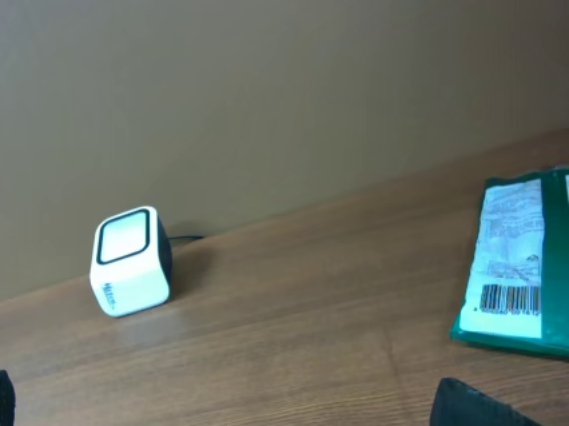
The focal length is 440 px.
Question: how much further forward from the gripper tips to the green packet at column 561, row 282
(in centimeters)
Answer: 20.0 cm.

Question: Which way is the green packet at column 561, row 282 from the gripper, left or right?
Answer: Right.

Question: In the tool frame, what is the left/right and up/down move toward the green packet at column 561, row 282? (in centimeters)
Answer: Right 24.4 cm and down 8.7 cm.

